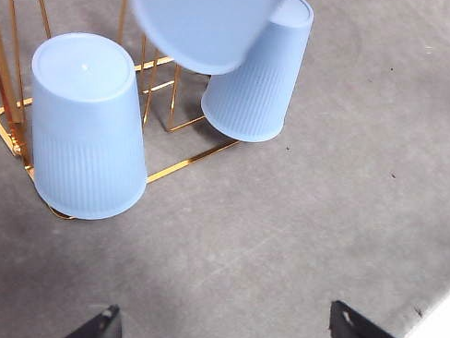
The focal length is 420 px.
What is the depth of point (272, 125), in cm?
38.5
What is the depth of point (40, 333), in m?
0.30
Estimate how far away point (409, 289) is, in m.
0.41
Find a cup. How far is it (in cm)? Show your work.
Location: (90, 171)
Edge pixels: (82, 33), (92, 218)
Size in the image = √((92 − 82)² + (218 − 33)²) = 185 px
Actual size ≈ 12.5 cm
Distance = focal length × actual size ÷ size in the image = 420 × 12.5 ÷ 185 = 28.4 cm
